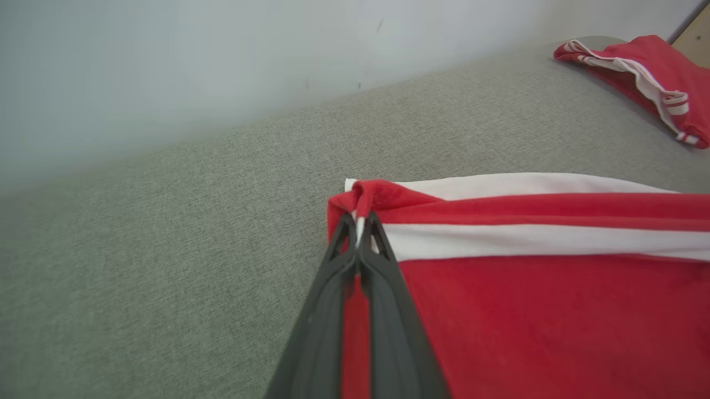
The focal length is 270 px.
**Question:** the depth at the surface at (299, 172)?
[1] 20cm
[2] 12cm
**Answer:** 1

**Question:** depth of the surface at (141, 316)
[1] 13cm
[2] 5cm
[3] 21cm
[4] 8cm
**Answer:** 1

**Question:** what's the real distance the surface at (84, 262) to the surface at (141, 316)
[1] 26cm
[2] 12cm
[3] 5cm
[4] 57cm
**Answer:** 3

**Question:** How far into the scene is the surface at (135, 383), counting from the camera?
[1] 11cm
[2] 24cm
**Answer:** 1

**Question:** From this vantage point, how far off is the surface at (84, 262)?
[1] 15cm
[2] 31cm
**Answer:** 1

